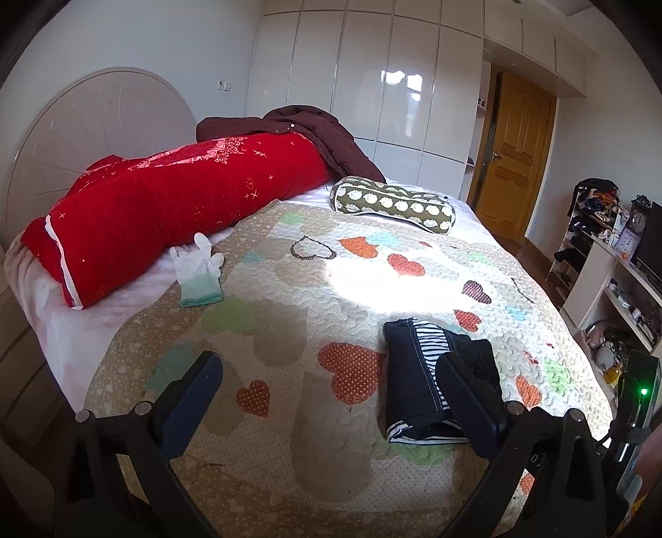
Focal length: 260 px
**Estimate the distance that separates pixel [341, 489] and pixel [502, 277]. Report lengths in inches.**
24.4 in.

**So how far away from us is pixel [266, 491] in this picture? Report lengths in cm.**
16.9 cm.

